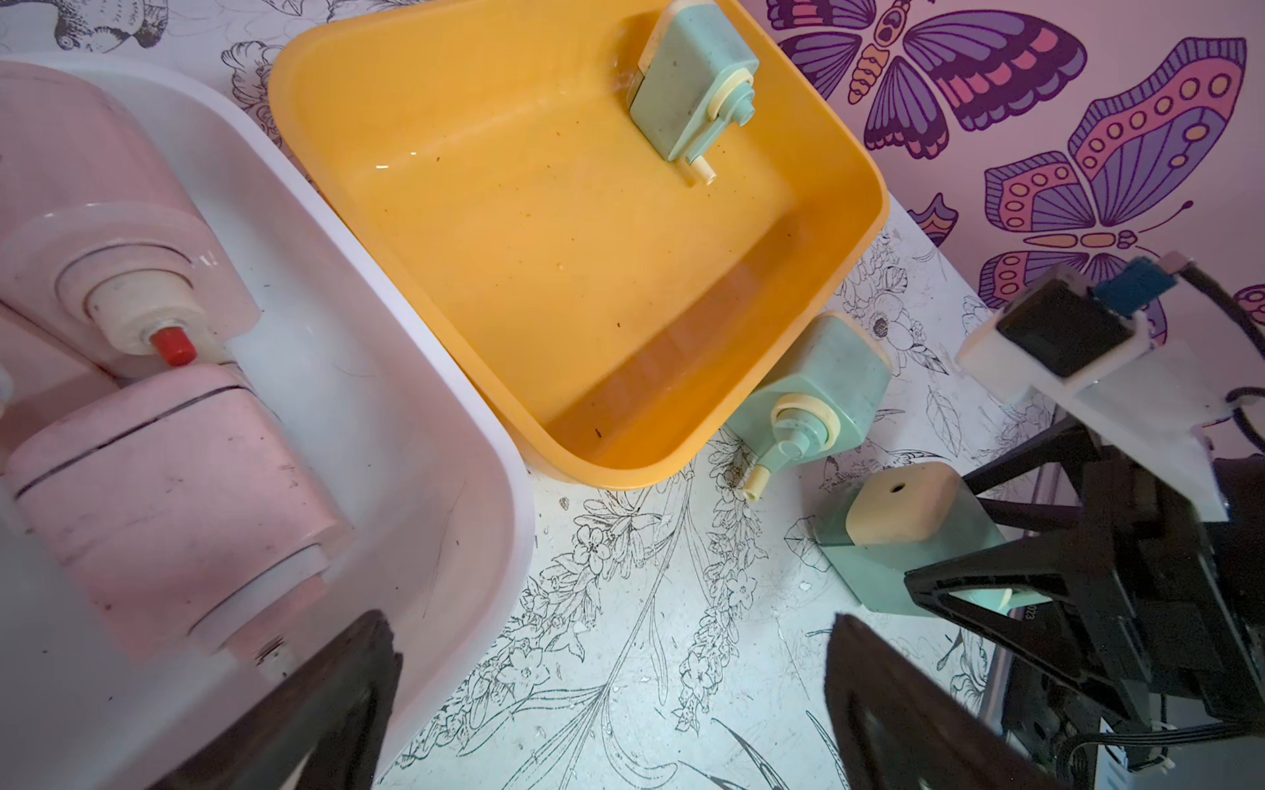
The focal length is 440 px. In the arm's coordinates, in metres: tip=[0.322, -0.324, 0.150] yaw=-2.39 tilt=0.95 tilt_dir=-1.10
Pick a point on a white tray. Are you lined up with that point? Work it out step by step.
White tray: at (384, 415)
Spot straight below the gripper: (507, 619)
Offset right in the image: about -0.069 m
Offset up in the image: about 0.085 m
Image right, in the arm's axes = (cos(yaw), sin(yaw)) = (cos(-2.39), sin(-2.39)) = (-0.731, -0.683)
Image up, in the arm's axes = (-sin(yaw), cos(yaw)) = (0.683, -0.731)
Move = offset right * image right + offset up * image up = -0.069 * (-0.731, -0.683) + 0.085 * (0.683, -0.731) = (0.108, -0.015) m
Goal = tip + move = (0.322, -0.324) + (0.108, -0.015) = (0.430, -0.339) m
Length of the move = sqrt(0.108^2 + (-0.015)^2) = 0.109 m
Lined up (within 0.02 m)? 0.109 >= 0.02, so no
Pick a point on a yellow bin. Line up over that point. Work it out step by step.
Yellow bin: at (617, 291)
Spot straight below the gripper: (507, 619)
Offset right in the image: about 0.052 m
Offset up in the image: about 0.181 m
Image right, in the arm's axes = (cos(yaw), sin(yaw)) = (cos(-2.39), sin(-2.39)) = (-0.731, -0.683)
Image up, in the arm's axes = (-sin(yaw), cos(yaw)) = (0.683, -0.731)
Move = offset right * image right + offset up * image up = 0.052 * (-0.731, -0.683) + 0.181 * (0.683, -0.731) = (0.086, -0.168) m
Goal = tip + move = (0.322, -0.324) + (0.086, -0.168) = (0.408, -0.492) m
Length of the move = sqrt(0.086^2 + (-0.168)^2) = 0.189 m
Already lined up (within 0.02 m)? 0.189 >= 0.02, so no
